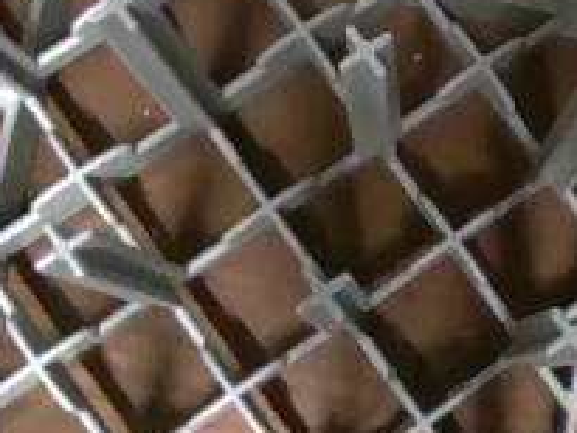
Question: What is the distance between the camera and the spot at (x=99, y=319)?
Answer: The depth is 0.29 m.

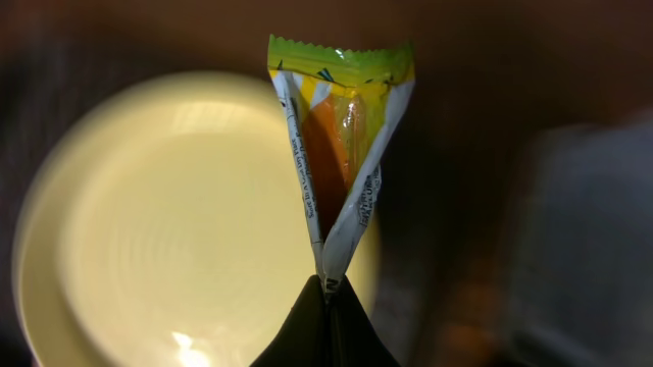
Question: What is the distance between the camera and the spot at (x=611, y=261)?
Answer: The depth is 0.21 m.

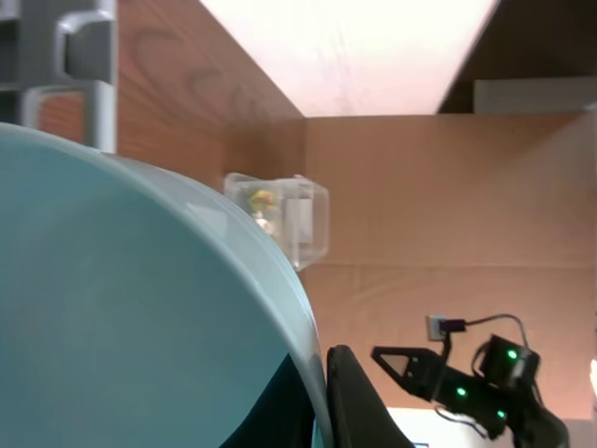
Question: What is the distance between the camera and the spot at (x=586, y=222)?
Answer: The depth is 1.03 m.

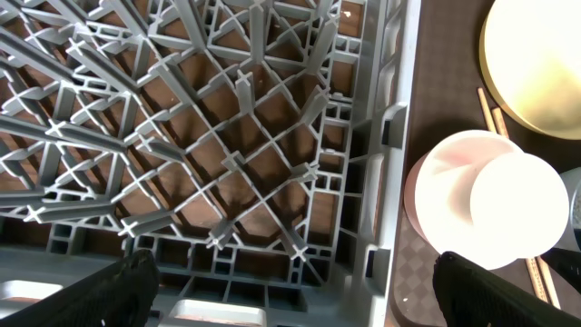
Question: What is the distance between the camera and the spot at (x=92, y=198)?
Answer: The depth is 0.25 m.

